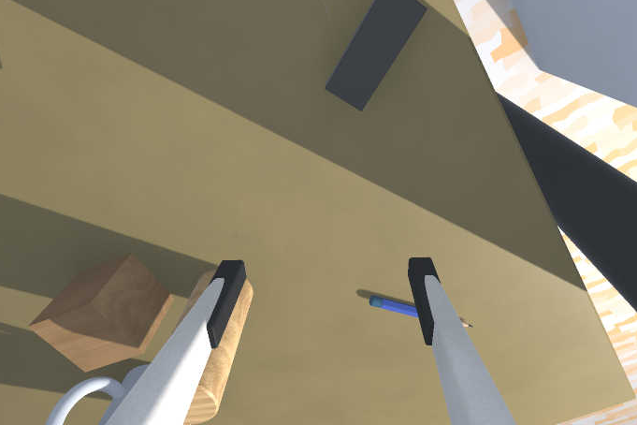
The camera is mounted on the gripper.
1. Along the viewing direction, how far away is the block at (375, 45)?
16.8 centimeters
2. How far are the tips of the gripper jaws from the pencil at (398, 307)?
13.2 centimeters
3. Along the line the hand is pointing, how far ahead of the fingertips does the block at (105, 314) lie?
3.8 centimeters
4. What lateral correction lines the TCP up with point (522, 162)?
Right 11.3 centimeters
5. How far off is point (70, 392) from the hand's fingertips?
24.2 centimeters
